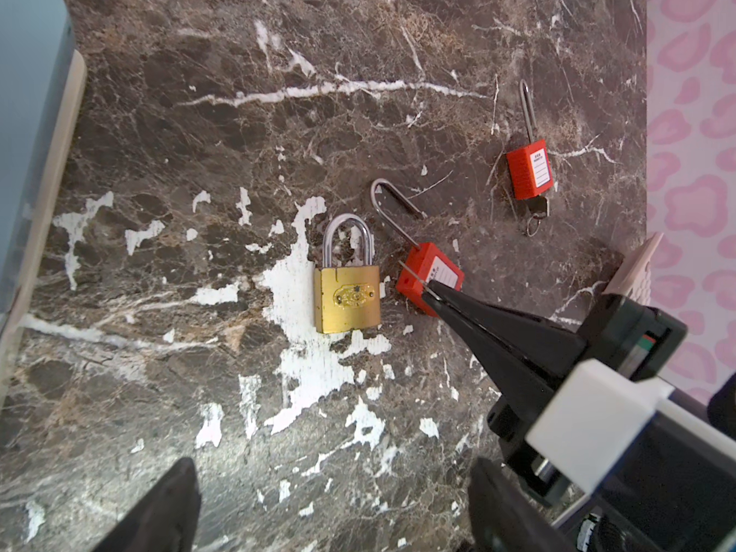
Which is nearer the gripper, the key near (x=536, y=208) or the brass padlock near (x=345, y=300)?
1: the brass padlock
2: the key
1
